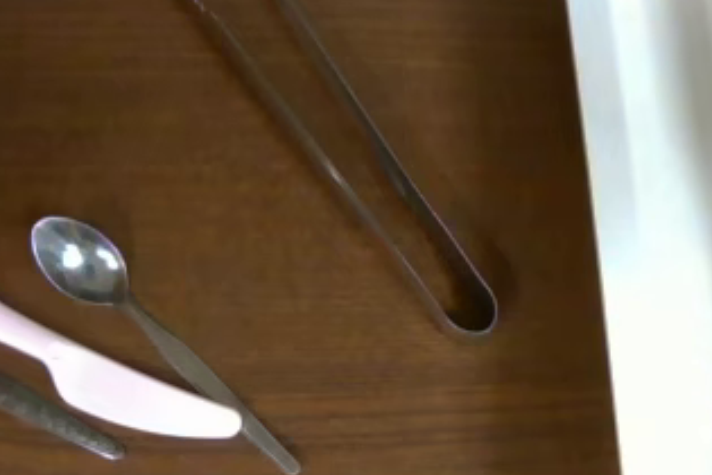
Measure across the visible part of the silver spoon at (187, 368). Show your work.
Physical size ≈ 13.9 cm
Edge pixels: (39, 220), (293, 474)
Apparent size = sqrt((293 - 39)^2 + (474 - 220)^2) = 359 px
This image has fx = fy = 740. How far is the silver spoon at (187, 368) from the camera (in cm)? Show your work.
Depth = focal length * physical size / apparent size = 740 * 13.9 / 359 = 28.7 cm
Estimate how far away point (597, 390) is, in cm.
29.5
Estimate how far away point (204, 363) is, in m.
0.29
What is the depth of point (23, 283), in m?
0.30
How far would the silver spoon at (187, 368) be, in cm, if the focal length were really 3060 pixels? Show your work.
Depth = focal length * physical size / apparent size = 3060 * 13.9 / 359 = 118.5 cm
